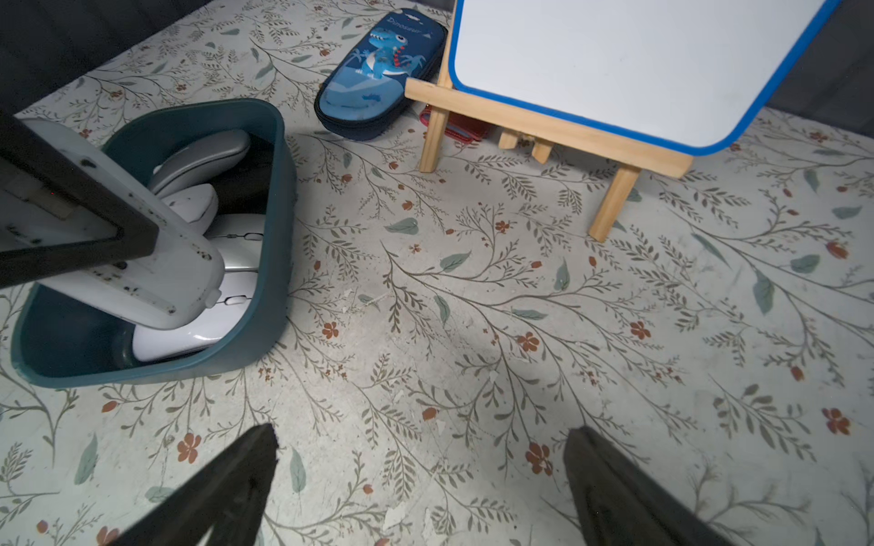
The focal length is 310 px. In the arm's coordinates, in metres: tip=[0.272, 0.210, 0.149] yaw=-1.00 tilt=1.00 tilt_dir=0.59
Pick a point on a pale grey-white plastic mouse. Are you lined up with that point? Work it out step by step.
Pale grey-white plastic mouse: pixel (156, 265)
Spot straight below the gripper: (431, 454)
Gap right in the image: about -0.141 m
Gap up in the image: about 0.076 m
Image right, in the arm's axes = (cos(yaw), sin(yaw)) = (cos(-1.00), sin(-1.00)) = (0.540, -0.841)
Image up, in the arm's axes = (-sin(yaw), cos(yaw)) = (0.841, 0.540)
Move = gap right * image right + gap up * image up = -0.141 * (0.540, -0.841) + 0.076 * (0.841, 0.540) = (-0.012, 0.160) m
New position = tip + move = (0.272, 0.210) + (-0.012, 0.160) = (0.260, 0.370) m
Length of the move = sqrt((-0.012)^2 + 0.160^2) = 0.160 m
Lined up (within 0.02 m)? 0.160 >= 0.02, so no
